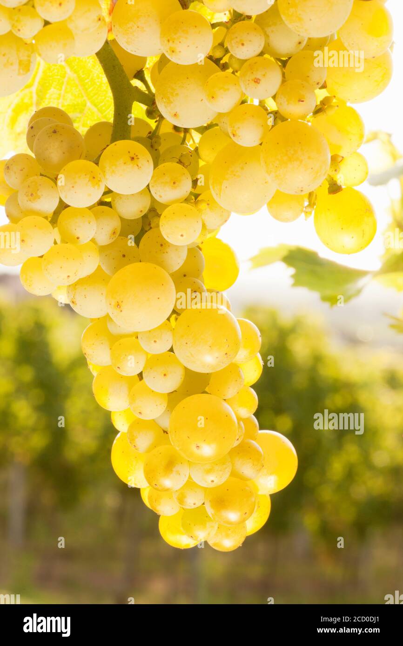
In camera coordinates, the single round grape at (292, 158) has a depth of 205 millimetres.
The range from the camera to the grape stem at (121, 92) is 229 millimetres.
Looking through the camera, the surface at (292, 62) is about 215 millimetres away.
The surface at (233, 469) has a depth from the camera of 245 millimetres.
